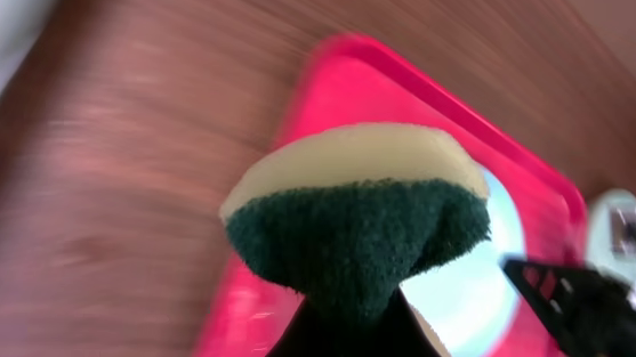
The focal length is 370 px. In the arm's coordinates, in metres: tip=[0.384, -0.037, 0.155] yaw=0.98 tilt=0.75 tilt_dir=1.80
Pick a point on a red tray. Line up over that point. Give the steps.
Red tray: at (362, 86)
Spot straight below the gripper: (214, 220)
Gap right in the image: about 0.108 m
Gap up in the image: about 0.103 m
Image right, in the arm's axes = (cos(yaw), sin(yaw)) = (cos(0.98), sin(0.98)) = (0.557, 0.830)
Image up, in the arm's axes = (-sin(yaw), cos(yaw)) = (-0.830, 0.557)
Move = gap right * image right + gap up * image up = 0.108 * (0.557, 0.830) + 0.103 * (-0.830, 0.557) = (-0.025, 0.147) m
Goal = tip + move = (0.384, -0.037) + (-0.025, 0.147) = (0.359, 0.110) m
Distance to move = sqrt((-0.025)^2 + 0.147^2) = 0.149 m
Lined up before moving (within 0.02 m)? 0.149 >= 0.02, so no
